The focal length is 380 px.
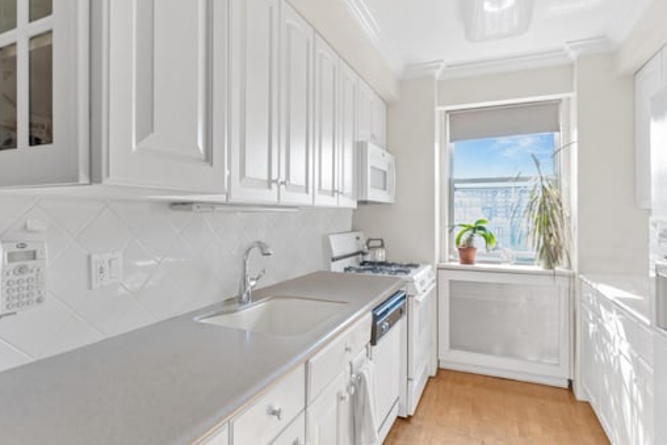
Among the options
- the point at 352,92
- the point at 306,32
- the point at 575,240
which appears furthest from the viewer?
the point at 575,240

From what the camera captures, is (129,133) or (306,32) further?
(306,32)

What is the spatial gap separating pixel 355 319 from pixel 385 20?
1.92 metres

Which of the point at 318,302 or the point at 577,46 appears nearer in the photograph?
the point at 318,302

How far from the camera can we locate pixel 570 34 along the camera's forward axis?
2688 mm

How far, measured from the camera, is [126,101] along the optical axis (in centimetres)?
70

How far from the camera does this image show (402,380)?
2.49m

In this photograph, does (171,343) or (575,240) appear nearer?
(171,343)

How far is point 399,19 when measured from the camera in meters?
2.43

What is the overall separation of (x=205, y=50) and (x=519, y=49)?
2782 mm

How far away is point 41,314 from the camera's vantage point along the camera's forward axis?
1.02 meters

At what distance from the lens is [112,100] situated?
0.67m

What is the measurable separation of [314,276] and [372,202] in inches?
42.4

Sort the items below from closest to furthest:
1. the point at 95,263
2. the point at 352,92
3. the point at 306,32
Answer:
the point at 95,263 < the point at 306,32 < the point at 352,92

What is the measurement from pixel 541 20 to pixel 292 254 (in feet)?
7.18

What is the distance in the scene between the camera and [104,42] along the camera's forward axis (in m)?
0.65

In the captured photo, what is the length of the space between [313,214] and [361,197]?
35cm

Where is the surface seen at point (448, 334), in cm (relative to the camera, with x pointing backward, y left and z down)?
(-331, -97, 95)

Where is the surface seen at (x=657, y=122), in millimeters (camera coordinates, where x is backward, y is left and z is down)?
(-1279, -1052, -327)

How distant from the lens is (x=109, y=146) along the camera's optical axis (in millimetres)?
663

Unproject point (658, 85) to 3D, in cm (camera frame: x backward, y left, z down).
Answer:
(-233, -193, -82)

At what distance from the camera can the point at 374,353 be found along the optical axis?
1939 millimetres

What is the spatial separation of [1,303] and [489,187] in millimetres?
3388
